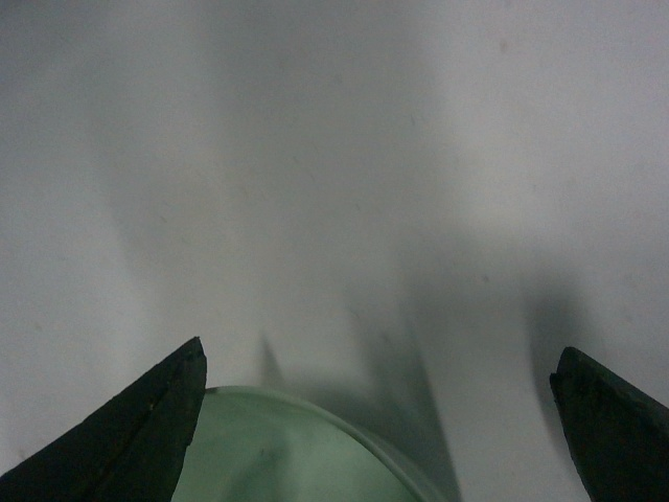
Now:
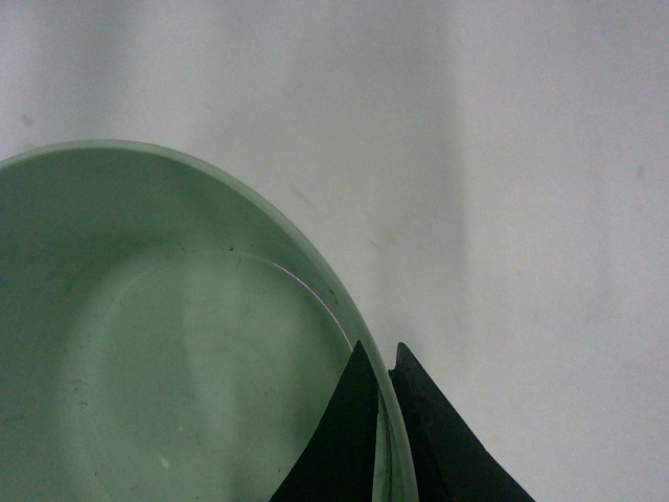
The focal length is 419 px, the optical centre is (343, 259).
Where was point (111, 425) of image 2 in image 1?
out of view
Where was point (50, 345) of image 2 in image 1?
out of view
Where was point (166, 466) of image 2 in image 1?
out of view
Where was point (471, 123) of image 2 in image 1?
[220, 335]
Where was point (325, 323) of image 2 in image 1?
moved
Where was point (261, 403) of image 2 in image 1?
out of view
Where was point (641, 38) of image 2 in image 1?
[354, 179]
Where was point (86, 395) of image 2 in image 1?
out of view
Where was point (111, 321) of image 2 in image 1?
out of view
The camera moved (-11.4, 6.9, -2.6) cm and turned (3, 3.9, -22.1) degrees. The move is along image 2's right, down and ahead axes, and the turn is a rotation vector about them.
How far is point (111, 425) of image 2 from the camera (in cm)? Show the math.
Match in image 1: out of view, so can't triangulate
Depth by eye ≈ 12.5 cm
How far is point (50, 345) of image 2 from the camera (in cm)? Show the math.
Match in image 1: out of view, so can't triangulate
Depth by eye ≈ 12.4 cm
